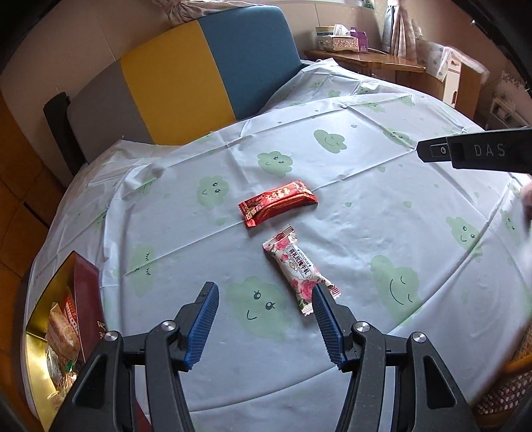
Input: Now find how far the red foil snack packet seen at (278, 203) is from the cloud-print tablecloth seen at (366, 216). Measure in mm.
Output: Roughly 94 mm in a straight line.
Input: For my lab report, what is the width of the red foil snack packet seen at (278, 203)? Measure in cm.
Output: Something like 2.8 cm.
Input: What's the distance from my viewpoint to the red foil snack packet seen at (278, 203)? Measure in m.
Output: Looks like 0.207 m.
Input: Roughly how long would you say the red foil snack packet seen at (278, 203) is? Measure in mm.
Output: It's about 77 mm long.
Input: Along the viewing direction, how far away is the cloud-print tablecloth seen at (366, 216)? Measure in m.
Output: Roughly 0.193 m from the viewpoint.
